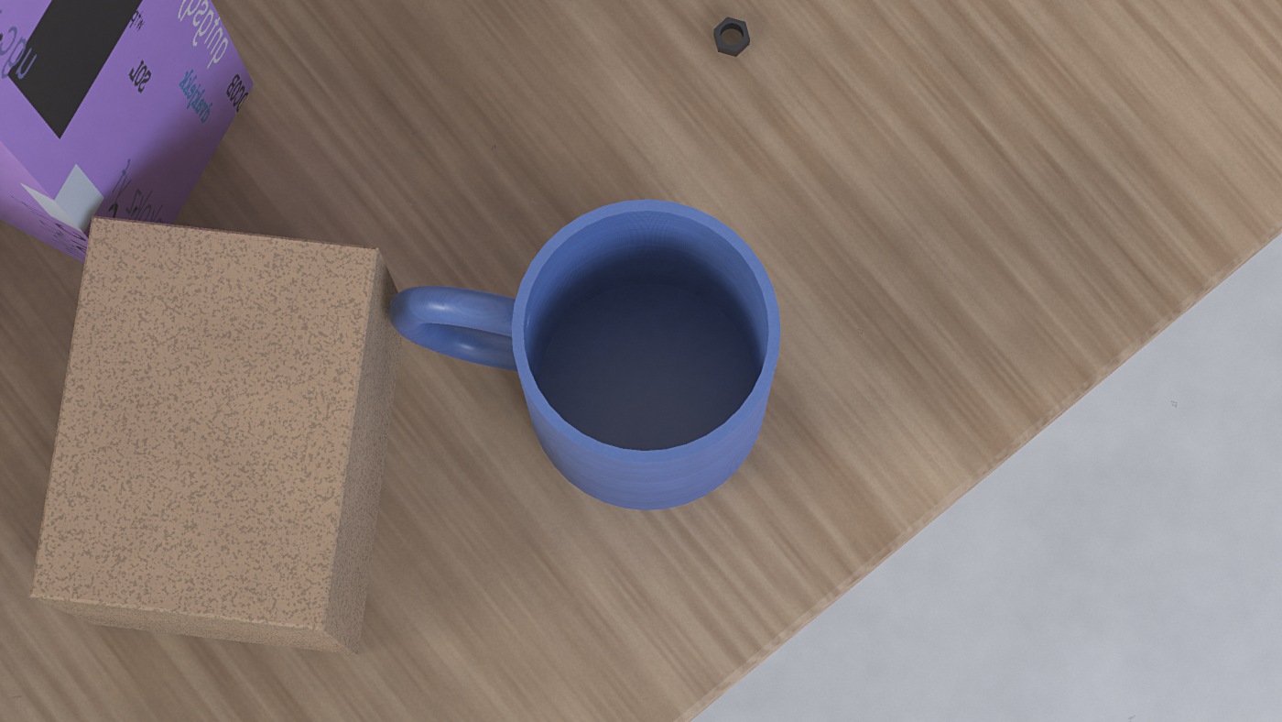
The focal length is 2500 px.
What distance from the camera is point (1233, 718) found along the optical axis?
4.494 feet

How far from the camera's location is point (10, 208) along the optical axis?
2.267 ft

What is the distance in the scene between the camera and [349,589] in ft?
2.197

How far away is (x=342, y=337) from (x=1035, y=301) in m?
0.207

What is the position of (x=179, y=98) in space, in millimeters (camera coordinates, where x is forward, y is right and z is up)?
(680, -126, 71)

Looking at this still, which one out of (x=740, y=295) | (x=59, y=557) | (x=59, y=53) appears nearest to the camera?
(x=59, y=53)

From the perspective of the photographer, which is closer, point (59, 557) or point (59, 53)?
point (59, 53)

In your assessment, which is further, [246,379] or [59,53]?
[246,379]

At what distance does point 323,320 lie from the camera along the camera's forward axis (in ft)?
2.121

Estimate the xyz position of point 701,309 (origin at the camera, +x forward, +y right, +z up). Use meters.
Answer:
(0.719, 0.018, 0.015)

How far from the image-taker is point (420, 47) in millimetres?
740

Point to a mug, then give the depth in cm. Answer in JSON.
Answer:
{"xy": [625, 348], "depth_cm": 71.7}

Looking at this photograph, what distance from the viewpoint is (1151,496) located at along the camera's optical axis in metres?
1.395

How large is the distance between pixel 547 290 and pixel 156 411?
107mm

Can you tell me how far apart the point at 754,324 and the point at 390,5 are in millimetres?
155

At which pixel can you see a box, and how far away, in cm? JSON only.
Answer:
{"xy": [221, 436], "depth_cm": 64.1}

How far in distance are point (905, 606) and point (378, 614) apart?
0.715 meters

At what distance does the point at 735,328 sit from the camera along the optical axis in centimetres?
71.8

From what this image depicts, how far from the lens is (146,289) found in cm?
64.8
